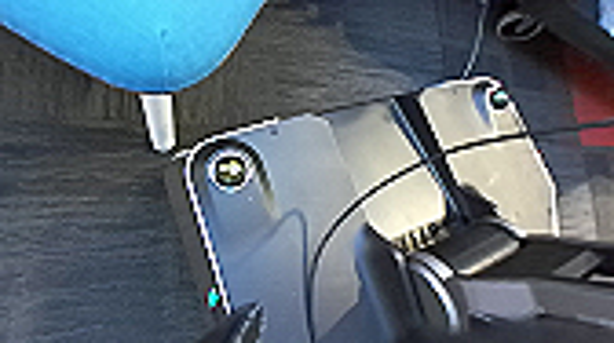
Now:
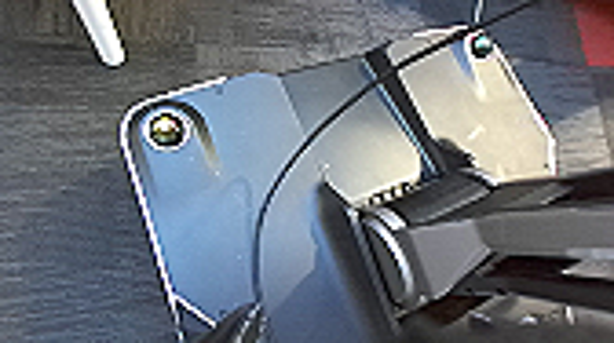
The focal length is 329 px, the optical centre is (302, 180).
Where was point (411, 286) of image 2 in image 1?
[454, 329]
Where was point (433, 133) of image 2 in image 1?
[458, 179]
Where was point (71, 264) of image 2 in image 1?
[99, 284]
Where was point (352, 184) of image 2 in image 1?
[387, 223]
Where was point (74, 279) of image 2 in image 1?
[102, 299]
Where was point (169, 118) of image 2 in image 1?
[234, 160]
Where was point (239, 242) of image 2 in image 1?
[294, 280]
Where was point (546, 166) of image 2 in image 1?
[548, 211]
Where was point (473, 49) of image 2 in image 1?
[492, 101]
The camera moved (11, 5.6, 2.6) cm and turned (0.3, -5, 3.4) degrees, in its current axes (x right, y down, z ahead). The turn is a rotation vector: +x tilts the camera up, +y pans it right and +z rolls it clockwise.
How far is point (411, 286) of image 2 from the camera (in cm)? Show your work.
In image 1: (454, 329)
Lens distortion: small
With the camera's turn undone = (454, 329) rotated by (-0.3, 5, -3.4) degrees = (500, 328)
Shift in x = 500 − 411 = 89 px
Pixels from centre = 500 − 302 = 198 px
Depth = (focal length × move right − pixels from centre × move ahead) ÷ shift = (329 × 11 − 198 × 2.6) ÷ 89 = (3619 − 514.8) ÷ 89 = 3104.2 ÷ 89 = 34.9 cm
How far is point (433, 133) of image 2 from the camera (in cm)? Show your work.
In image 1: (458, 179)
Lens distortion: small
With the camera's turn undone = (458, 179) rotated by (-0.3, 5, -3.4) degrees = (494, 170)
Shift in x = 494 − 433 = 61 px
Pixels from centre = 494 − 302 = 192 px
Depth = (focal length × move right − pixels from centre × move ahead) ÷ shift = (329 × 11 − 192 × 2.6) ÷ 61 = (3619 − 499.2) ÷ 61 = 3119.8 ÷ 61 = 51.1 cm
